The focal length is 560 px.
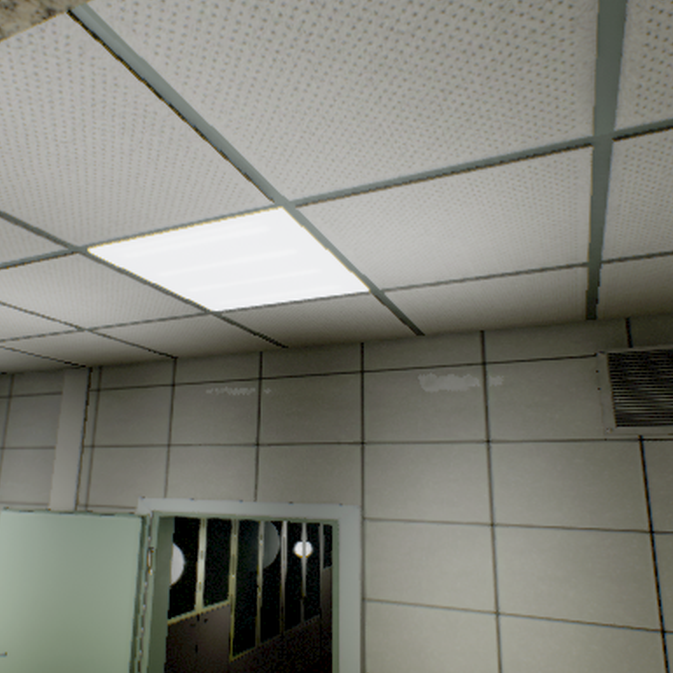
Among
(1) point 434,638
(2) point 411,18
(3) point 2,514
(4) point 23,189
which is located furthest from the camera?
(3) point 2,514

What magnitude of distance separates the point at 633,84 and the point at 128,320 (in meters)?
2.88

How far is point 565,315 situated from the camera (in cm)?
329

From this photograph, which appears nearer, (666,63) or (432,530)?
(666,63)

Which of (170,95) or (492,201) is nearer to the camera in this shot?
(170,95)

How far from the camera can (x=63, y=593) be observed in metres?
4.23

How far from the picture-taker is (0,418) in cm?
517

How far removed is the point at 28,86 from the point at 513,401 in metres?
2.97

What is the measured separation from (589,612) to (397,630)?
1096mm

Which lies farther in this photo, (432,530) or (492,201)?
(432,530)

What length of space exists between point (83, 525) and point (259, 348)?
2.03m

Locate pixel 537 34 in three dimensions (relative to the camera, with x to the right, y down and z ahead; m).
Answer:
(0.43, -0.65, 1.24)

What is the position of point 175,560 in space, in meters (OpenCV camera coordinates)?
(-1.40, 1.94, 4.73)

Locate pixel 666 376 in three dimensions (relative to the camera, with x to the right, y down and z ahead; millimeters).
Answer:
(1811, 228, 3176)

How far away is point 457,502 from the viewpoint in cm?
345

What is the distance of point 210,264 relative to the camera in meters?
2.52

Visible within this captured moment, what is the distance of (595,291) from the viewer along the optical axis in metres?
2.91

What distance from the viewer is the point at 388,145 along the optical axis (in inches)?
64.5

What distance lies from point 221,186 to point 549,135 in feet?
3.30

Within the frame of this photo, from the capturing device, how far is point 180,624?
4704 millimetres

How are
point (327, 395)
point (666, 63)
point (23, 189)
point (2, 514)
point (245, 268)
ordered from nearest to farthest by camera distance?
point (666, 63) → point (23, 189) → point (245, 268) → point (327, 395) → point (2, 514)

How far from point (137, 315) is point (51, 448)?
7.63ft

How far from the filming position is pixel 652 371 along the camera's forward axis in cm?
321
